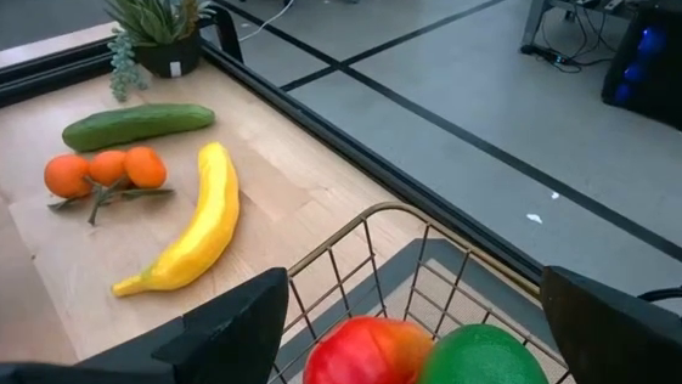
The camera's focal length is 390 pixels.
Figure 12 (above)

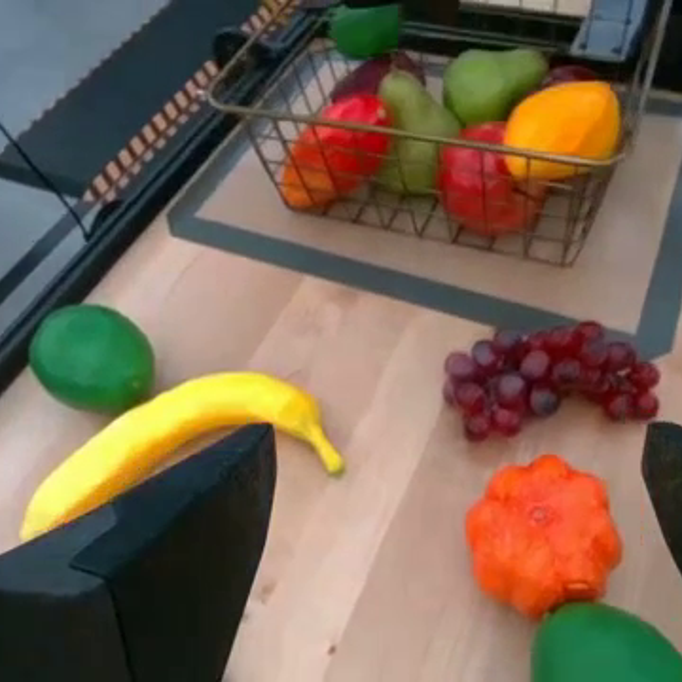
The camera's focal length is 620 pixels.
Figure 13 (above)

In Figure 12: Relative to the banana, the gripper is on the right.
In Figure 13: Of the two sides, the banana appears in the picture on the left.
